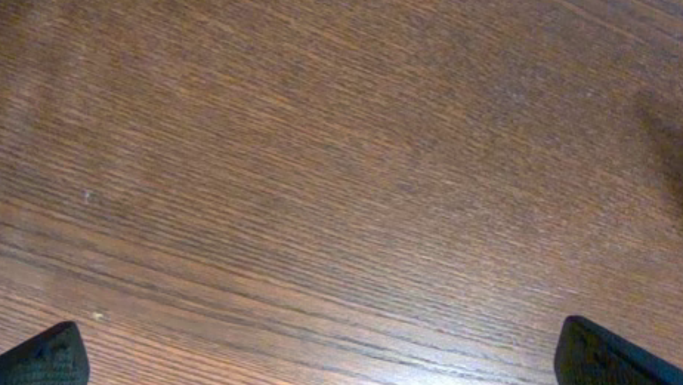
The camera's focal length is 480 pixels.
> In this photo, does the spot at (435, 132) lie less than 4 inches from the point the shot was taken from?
No.
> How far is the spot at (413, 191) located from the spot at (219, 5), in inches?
4.0 inches
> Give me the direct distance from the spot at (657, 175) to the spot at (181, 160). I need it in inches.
That's roughly 7.5 inches.
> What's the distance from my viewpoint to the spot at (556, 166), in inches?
That's 7.6 inches.
